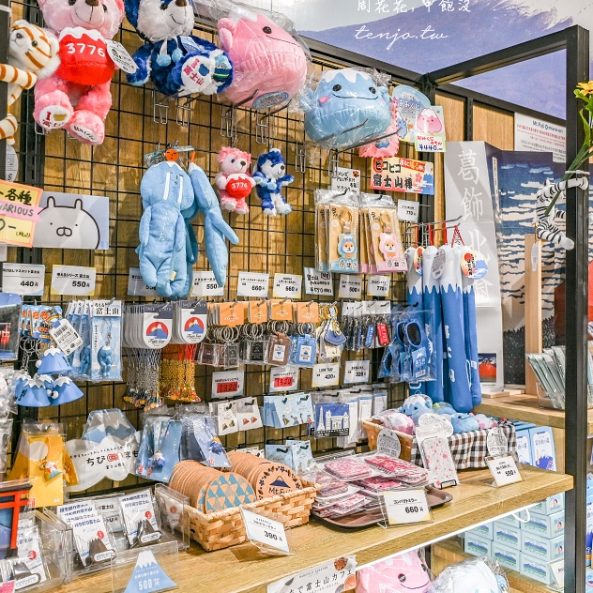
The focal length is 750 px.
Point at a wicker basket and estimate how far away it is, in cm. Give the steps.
Pixel: (232, 518)
Opposite edges: (189, 534), (316, 495)
Span in the image = √((316 − 189)² + (534 − 495)²) = 133 px
Physical span ≈ 24.2 cm
Depth = focal length × physical span / span in the image = 750 × 24.2 / 133 = 136.5 cm
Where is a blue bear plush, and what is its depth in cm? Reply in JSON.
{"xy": [173, 42], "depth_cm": 145.4}
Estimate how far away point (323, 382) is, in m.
1.84
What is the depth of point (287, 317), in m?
1.66
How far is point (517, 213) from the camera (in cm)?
216.2
